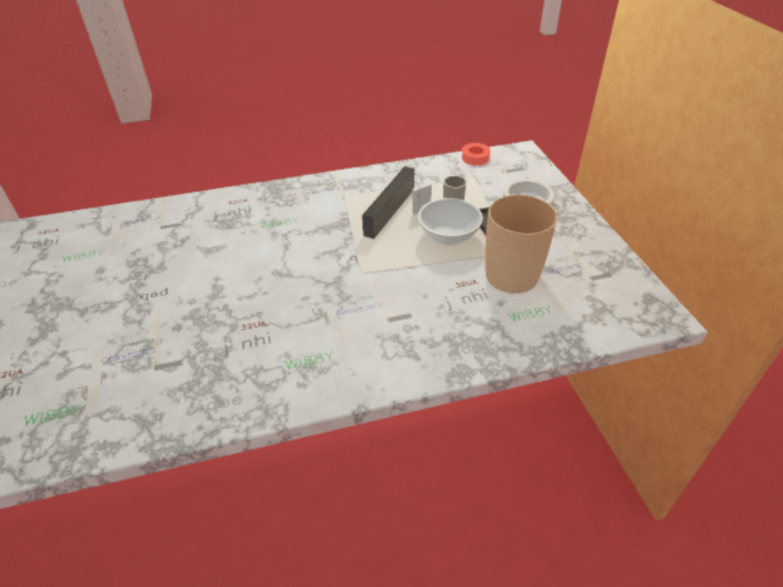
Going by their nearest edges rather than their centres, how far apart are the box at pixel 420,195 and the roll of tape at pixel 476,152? 17.7 cm
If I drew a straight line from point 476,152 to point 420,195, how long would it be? 25.0 cm
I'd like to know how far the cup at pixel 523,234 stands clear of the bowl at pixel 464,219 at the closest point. 3.8 cm
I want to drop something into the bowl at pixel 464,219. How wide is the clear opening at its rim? 10.1 cm
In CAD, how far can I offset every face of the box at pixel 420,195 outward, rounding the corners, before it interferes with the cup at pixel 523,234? 17.5 cm
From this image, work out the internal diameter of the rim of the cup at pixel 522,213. 9.6 cm
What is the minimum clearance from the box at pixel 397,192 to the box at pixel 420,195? 2.8 cm
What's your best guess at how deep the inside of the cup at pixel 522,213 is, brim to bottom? 12.0 cm
